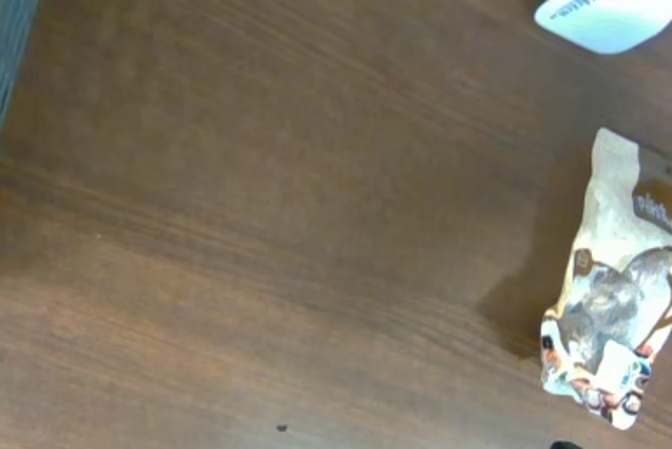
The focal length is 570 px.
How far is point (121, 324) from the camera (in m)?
0.421
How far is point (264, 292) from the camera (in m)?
0.440
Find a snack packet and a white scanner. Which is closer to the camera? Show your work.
Snack packet: pixel (608, 320), depth ≈ 47.3 cm
White scanner: pixel (617, 2), depth ≈ 42.1 cm
Depths: 42.1 < 47.3
Answer: white scanner
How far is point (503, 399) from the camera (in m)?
0.491
